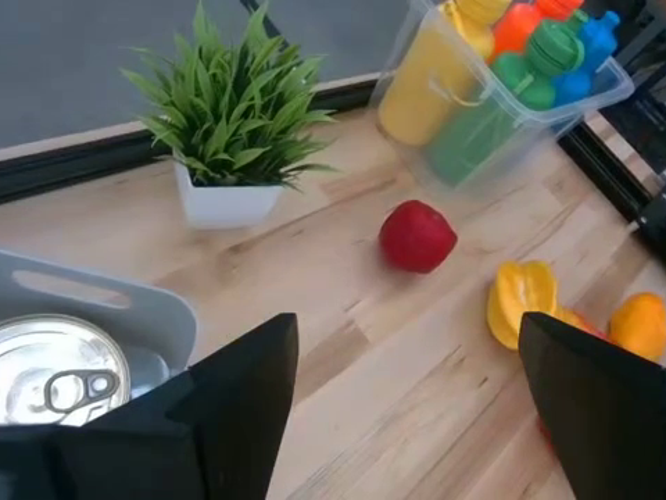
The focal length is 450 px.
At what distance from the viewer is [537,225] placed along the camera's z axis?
53.1 centimetres

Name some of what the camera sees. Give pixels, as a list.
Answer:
- clear plastic tub (454, 122)

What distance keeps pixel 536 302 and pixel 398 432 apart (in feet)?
0.560

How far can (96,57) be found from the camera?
4.738 ft

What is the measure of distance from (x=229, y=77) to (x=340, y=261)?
187 mm

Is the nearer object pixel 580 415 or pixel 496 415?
pixel 580 415

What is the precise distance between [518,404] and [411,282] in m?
0.146

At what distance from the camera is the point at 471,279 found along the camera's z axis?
0.445 metres

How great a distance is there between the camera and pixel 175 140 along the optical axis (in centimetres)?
28.4

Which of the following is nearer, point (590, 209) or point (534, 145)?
point (534, 145)

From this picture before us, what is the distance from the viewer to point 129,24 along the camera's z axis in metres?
1.566

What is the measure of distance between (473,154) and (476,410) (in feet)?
0.820

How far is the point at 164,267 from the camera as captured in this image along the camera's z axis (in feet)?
1.126

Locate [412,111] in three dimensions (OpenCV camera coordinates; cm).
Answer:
(8.4, -14.5, 46.7)

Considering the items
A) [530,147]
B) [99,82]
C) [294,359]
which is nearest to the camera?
[294,359]

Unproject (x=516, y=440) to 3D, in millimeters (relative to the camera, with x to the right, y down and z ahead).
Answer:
(158, 164, 369)

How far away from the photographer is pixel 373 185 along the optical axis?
1.523 feet

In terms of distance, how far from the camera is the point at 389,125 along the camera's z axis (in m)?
0.502
